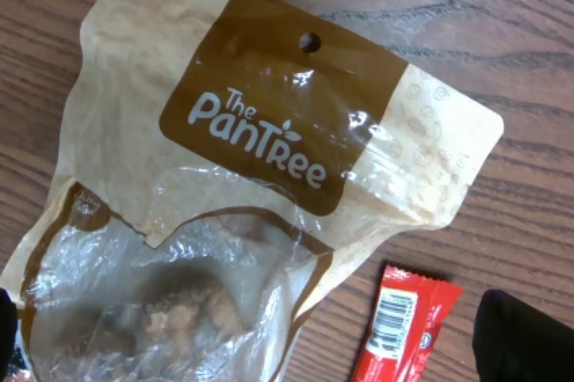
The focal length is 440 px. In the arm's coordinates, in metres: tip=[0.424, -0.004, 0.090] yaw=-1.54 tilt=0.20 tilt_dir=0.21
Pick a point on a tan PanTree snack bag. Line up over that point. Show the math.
Tan PanTree snack bag: at (267, 145)
Where the gripper would land: (243, 204)
Offset right in the image ~ 0.008 m
Offset up in the image ~ 0.022 m
Image right, in the arm's axes = (cos(yaw), sin(yaw)) = (cos(-1.54), sin(-1.54)) = (0.031, -1.000)
Image up, in the arm's axes = (-sin(yaw), cos(yaw)) = (1.000, 0.031)
Move = offset right * image right + offset up * image up = 0.008 * (0.031, -1.000) + 0.022 * (1.000, 0.031) = (0.022, -0.007) m
New position = tip + move = (0.424, -0.004) + (0.022, -0.007) = (0.446, -0.011) m
Length of the move = sqrt(0.022**2 + (-0.007)**2) = 0.023 m
Already lined up (within 0.02 m)? 0.023 >= 0.02, so no
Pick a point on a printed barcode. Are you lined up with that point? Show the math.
Printed barcode: at (395, 305)
Where the gripper would land: (243, 204)
Offset right in the image ~ 0.066 m
Offset up in the image ~ -0.052 m
Image right, in the arm's axes = (cos(yaw), sin(yaw)) = (cos(-1.54), sin(-1.54)) = (0.031, -1.000)
Image up, in the arm's axes = (-sin(yaw), cos(yaw)) = (1.000, 0.031)
Move = offset right * image right + offset up * image up = 0.066 * (0.031, -1.000) + (-0.052) * (1.000, 0.031) = (-0.050, -0.068) m
New position = tip + move = (0.424, -0.004) + (-0.050, -0.068) = (0.374, -0.072) m
Length of the move = sqrt((-0.050)**2 + (-0.068)**2) = 0.084 m
Lined up (within 0.02 m)? 0.084 >= 0.02, so no
